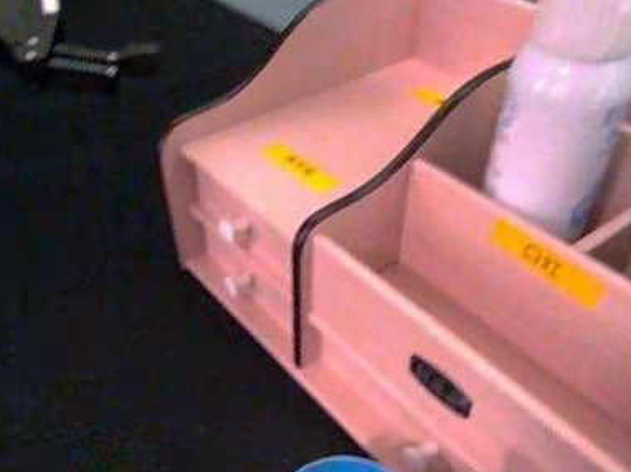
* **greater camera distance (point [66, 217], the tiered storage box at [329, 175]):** Point [66, 217]
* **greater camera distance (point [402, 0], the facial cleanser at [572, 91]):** Point [402, 0]
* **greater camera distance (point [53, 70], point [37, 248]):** Point [37, 248]
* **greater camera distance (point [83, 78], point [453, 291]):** Point [83, 78]
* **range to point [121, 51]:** 14.2 inches
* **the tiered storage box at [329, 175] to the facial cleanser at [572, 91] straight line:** 4.8 inches
